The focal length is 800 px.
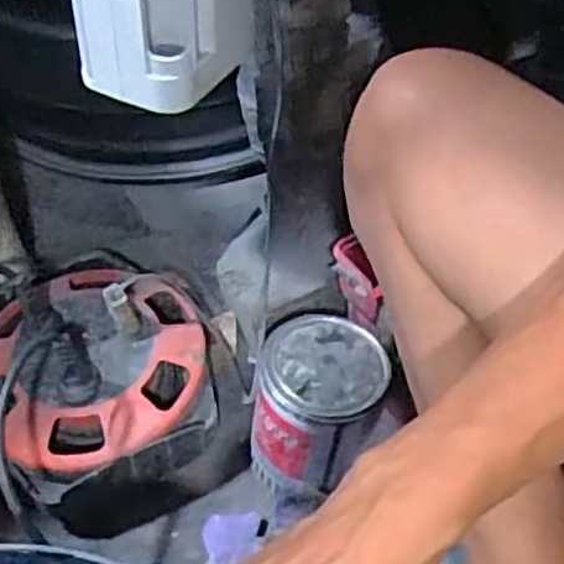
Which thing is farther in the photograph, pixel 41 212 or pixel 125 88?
pixel 41 212

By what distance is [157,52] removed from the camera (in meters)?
0.555

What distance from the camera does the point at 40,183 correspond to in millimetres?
900

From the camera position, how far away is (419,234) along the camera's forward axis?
16.97 inches

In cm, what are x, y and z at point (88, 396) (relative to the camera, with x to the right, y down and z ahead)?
(-15.3, 9.0, 64.1)

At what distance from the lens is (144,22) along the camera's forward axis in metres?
0.520

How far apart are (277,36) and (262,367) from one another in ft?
0.857

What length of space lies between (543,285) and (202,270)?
1.730ft

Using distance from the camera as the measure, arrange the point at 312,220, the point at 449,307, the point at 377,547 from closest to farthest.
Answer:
the point at 377,547
the point at 449,307
the point at 312,220

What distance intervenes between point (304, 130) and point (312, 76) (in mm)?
44

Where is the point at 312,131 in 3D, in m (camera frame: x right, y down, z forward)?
(0.024, -0.121, 0.635)

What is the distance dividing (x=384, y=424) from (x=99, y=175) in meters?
0.433

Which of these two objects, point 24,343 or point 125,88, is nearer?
point 125,88

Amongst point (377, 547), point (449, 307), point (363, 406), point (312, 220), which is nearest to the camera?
point (377, 547)

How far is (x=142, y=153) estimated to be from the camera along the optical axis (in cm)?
89.9

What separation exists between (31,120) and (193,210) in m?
0.211

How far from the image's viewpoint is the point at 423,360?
471mm

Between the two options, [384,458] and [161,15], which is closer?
[384,458]

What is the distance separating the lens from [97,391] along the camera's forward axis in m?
0.644

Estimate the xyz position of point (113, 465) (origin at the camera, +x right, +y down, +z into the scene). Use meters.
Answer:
(-0.130, 0.141, 0.631)

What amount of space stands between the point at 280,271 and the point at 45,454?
254 mm

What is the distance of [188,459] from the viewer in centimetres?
68.7

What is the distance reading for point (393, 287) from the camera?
460 mm
